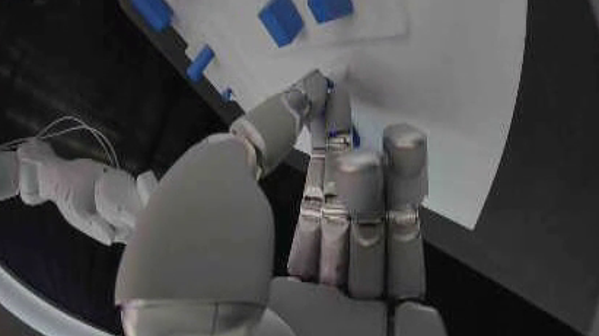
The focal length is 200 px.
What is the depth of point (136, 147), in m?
0.566
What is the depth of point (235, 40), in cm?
18.2
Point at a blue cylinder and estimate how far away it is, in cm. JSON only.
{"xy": [194, 72], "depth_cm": 20.4}
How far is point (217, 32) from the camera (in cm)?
18.6
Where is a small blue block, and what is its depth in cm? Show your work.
Position in the image: (279, 16)
Edge pixels: (270, 1), (293, 38)
Apparent size = √((293 - 270)² + (38 - 1)²) = 44 px
Actual size ≈ 2.0 cm
Depth = focal length · actual size / apparent size = 200 · 2.0 / 44 = 9.1 cm
